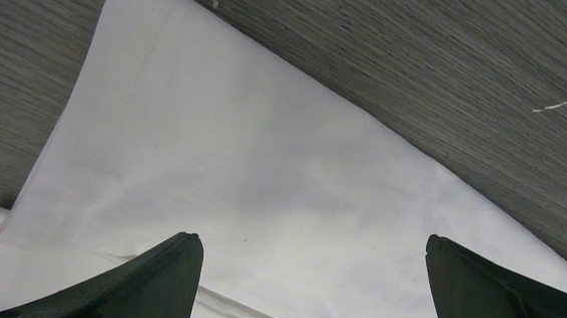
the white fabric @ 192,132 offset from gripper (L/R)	left 5.9 centimeters
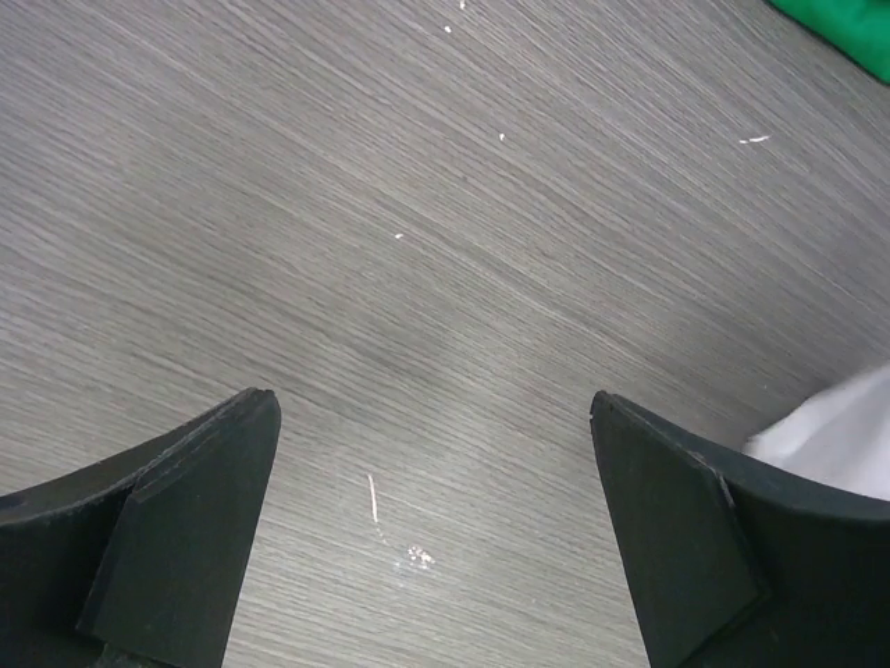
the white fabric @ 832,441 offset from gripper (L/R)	right 25.1 centimeters
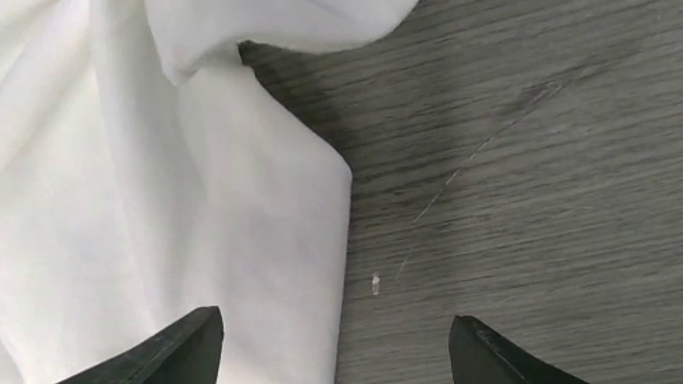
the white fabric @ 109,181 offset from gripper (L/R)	left 8.1 centimeters
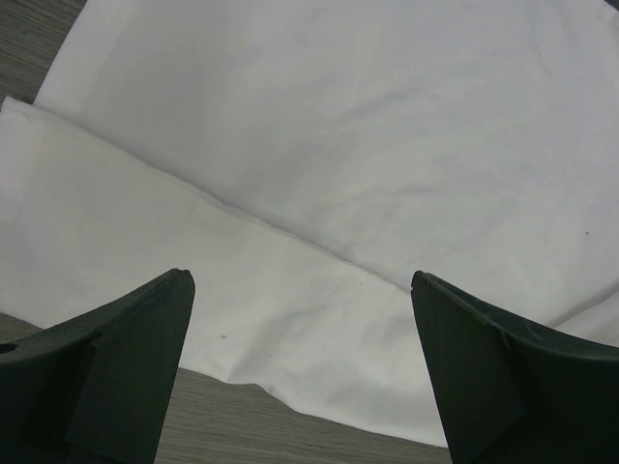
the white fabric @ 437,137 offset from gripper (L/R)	right 9.6 centimeters
